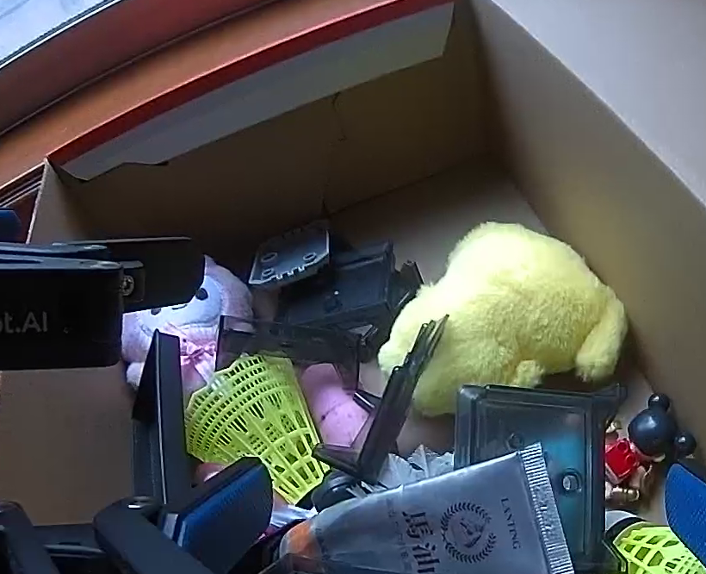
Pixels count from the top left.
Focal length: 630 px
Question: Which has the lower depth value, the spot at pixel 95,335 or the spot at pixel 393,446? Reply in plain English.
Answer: Between the spot at pixel 95,335 and the spot at pixel 393,446, the one more in the foreground is the spot at pixel 95,335.

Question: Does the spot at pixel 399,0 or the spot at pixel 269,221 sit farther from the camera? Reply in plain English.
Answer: Looking at the spot at pixel 399,0 and the spot at pixel 269,221, the one further back is the spot at pixel 269,221.

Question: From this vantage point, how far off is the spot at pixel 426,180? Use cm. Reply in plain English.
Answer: Measured from the camera, the spot at pixel 426,180 is 38.1 cm away.

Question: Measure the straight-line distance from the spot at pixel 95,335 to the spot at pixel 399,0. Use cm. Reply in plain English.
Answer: The straight-line distance between the spot at pixel 95,335 and the spot at pixel 399,0 is 25.1 cm.

